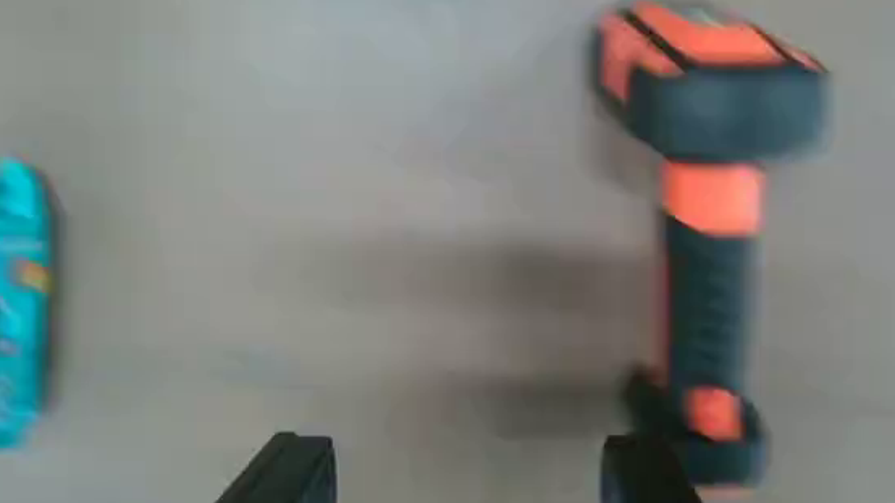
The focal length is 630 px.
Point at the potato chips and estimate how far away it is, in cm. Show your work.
Position in the image: (16, 306)
Edges: (24, 164), (24, 440)
Apparent size = 440 - 164 = 276 px
Physical size ≈ 13.0 cm
Distance = focal length * physical size / apparent size = 630 * 13.0 / 276 = 29.7 cm
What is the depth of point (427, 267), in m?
0.291
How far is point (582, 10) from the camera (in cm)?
27.6
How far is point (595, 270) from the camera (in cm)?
29.4
